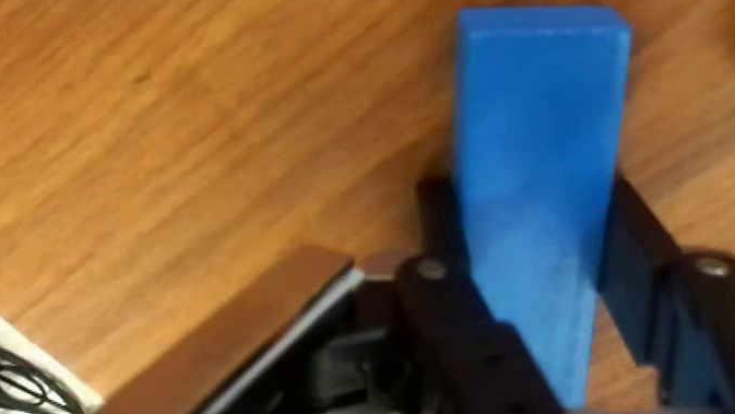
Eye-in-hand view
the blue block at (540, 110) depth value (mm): 146
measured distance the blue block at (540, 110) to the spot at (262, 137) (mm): 61
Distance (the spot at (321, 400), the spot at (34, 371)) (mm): 1318
